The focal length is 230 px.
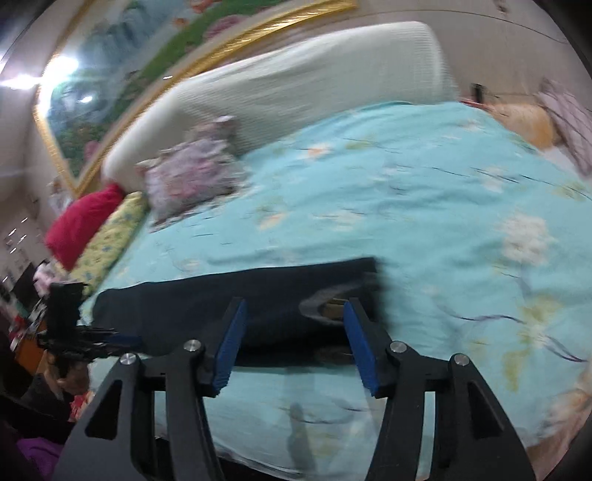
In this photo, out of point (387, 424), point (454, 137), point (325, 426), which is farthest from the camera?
point (454, 137)

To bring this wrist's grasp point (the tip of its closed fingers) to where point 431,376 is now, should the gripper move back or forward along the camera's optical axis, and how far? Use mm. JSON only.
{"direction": "back", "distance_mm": 68}

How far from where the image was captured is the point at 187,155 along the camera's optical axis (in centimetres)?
61.6

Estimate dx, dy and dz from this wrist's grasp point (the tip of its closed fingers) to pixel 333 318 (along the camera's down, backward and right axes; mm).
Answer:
(23, -44, 30)

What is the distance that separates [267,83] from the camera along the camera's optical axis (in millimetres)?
555

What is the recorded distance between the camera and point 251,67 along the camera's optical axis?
1.778 ft

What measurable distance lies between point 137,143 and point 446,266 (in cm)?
96.8

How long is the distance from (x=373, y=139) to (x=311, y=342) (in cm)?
45.4

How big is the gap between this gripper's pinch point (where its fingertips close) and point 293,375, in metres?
0.09

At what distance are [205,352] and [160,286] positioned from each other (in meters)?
0.35

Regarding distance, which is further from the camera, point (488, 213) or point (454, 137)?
point (454, 137)

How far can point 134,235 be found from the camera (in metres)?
0.78

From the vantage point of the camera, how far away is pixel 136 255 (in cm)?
63.2

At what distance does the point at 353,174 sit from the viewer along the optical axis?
38.8cm

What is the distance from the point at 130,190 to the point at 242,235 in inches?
30.21

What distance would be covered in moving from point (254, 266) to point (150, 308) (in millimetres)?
208

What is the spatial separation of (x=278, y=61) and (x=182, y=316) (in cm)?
70.7

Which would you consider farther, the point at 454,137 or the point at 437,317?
the point at 454,137

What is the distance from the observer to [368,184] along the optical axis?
34.4 cm

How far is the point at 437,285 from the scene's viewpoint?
0.565ft

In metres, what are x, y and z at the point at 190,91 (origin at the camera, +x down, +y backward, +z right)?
(-0.497, -0.565, -0.337)

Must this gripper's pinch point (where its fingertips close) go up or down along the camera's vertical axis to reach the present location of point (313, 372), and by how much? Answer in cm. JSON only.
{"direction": "down", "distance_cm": 7.4}

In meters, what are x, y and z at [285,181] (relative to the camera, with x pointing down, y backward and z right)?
(-0.140, -0.500, -0.018)

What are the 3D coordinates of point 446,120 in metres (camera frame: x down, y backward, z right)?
(-0.294, -0.393, 0.363)

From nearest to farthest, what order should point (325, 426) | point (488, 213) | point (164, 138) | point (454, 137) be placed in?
point (325, 426) < point (488, 213) < point (454, 137) < point (164, 138)

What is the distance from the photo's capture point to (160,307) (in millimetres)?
316
